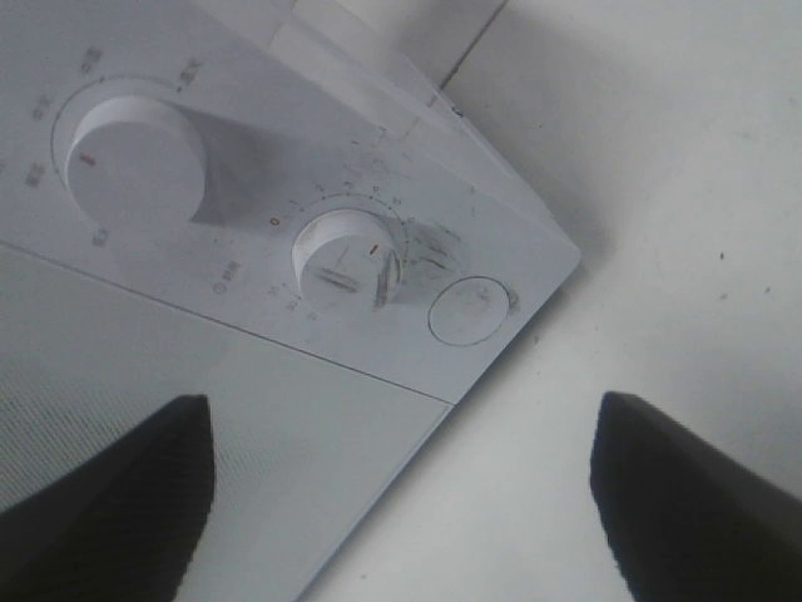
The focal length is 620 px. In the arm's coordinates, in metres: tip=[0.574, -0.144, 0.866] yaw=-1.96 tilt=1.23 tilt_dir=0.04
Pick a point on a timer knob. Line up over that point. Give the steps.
Timer knob: pixel (346, 264)
Spot straight below the gripper: (733, 556)
Error right in the image ≈ -0.052 m
Error up in the image ≈ 0.087 m
Image right, in the arm's axes = (cos(yaw), sin(yaw)) = (cos(-1.96), sin(-1.96)) = (-0.379, -0.925)
Image up, in the arm's axes = (-sin(yaw), cos(yaw)) = (0.925, -0.379)
Move = error right × image right + error up × image up = -0.052 × (-0.379, -0.925) + 0.087 × (0.925, -0.379) = (0.100, 0.015) m
Goal = tip + move = (0.574, -0.144) + (0.100, 0.015) = (0.674, -0.129) m
Distance to move = √(0.100² + 0.015²) = 0.101 m
Lined up before the move (within 0.02 m)? 0.101 ≥ 0.02, so no
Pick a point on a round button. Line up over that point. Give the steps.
Round button: pixel (471, 307)
Spot straight below the gripper: (733, 556)
Error right in the image ≈ -0.055 m
Error up in the image ≈ 0.101 m
Image right, in the arm's axes = (cos(yaw), sin(yaw)) = (cos(-1.96), sin(-1.96)) = (-0.379, -0.925)
Image up, in the arm's axes = (-sin(yaw), cos(yaw)) = (0.925, -0.379)
Move = error right × image right + error up × image up = -0.055 × (-0.379, -0.925) + 0.101 × (0.925, -0.379) = (0.114, 0.013) m
Goal = tip + move = (0.574, -0.144) + (0.114, 0.013) = (0.688, -0.131) m
Distance to move = √(0.114² + 0.013²) = 0.115 m
Lined up before the move (within 0.02 m)? 0.115 ≥ 0.02, so no
